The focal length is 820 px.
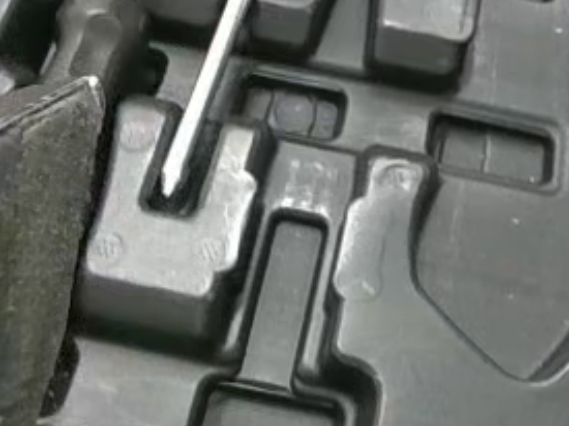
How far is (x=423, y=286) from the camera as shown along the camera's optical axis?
0.15 m

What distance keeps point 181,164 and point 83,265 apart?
2.7 cm

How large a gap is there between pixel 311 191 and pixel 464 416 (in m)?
0.05

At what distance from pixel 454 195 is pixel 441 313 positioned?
1.10 inches

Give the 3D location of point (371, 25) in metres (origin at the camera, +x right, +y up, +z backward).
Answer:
(0.019, 0.042, -0.179)

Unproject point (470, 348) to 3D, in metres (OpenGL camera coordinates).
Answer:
(0.033, -0.024, -0.146)

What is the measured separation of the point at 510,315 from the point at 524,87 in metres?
0.06

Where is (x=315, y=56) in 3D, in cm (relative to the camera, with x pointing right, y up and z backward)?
(0.7, 3.6, -18.3)

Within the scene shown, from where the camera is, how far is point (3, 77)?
17.1cm

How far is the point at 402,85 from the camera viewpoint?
0.18m

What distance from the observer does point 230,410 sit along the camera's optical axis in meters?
0.15

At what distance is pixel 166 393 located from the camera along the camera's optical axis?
0.488ft

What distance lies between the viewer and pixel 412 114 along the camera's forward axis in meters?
0.18

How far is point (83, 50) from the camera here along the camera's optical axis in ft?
0.57

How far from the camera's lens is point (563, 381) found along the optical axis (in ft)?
0.47

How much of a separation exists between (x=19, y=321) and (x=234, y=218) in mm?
82

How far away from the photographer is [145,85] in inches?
7.12
